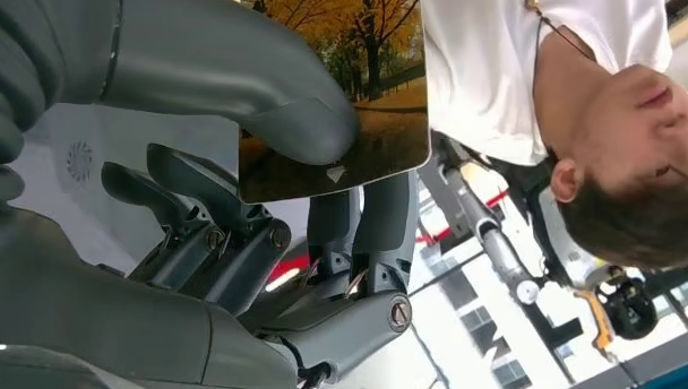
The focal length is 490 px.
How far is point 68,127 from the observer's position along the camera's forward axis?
3.817ft

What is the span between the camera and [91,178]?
111.9cm

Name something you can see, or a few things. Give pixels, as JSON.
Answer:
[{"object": "card", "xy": [336, 53]}]

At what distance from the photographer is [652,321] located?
1840 mm

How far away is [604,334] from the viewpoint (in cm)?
179.4

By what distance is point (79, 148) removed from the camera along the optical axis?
3.747 ft

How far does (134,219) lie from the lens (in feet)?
3.474
